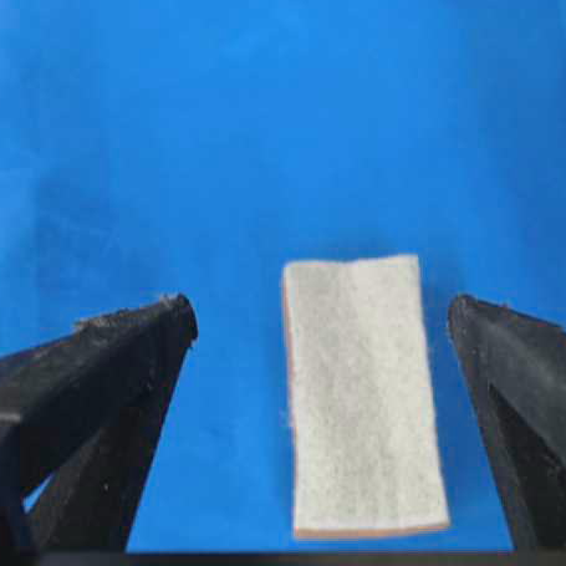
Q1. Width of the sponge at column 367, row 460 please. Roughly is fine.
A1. 5 cm

